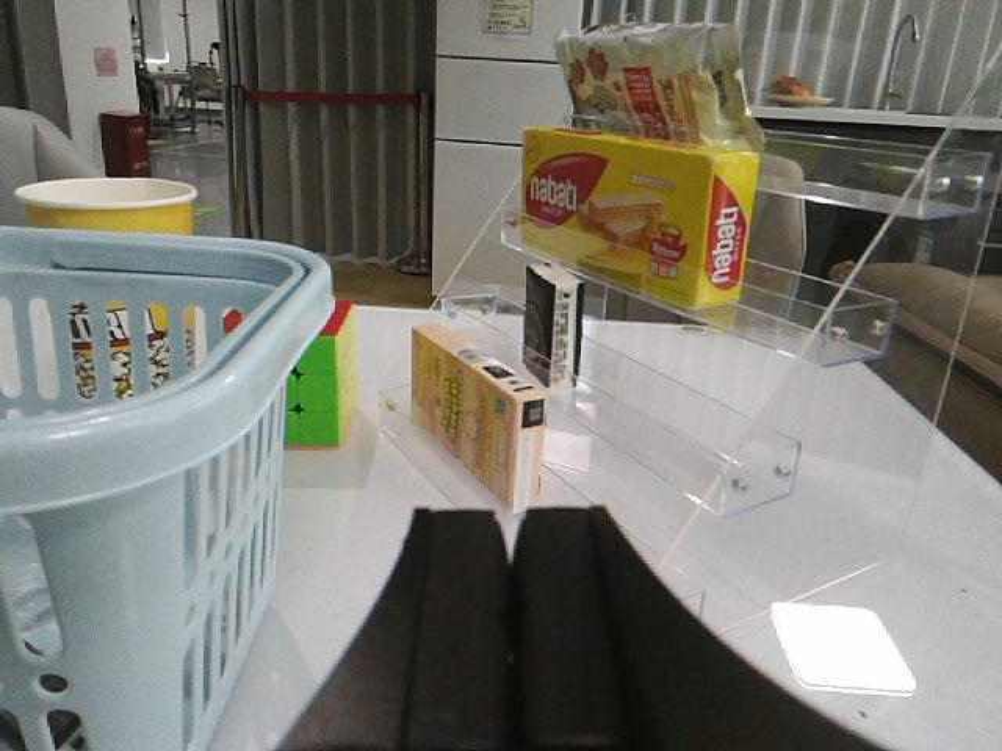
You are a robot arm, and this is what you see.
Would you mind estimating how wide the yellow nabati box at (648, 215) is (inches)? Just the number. 3.6
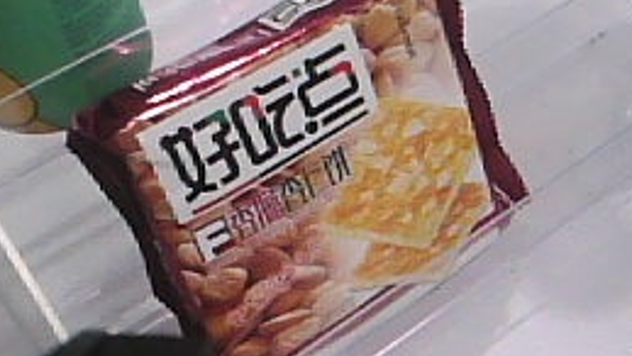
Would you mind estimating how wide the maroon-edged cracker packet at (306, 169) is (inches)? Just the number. 5.4
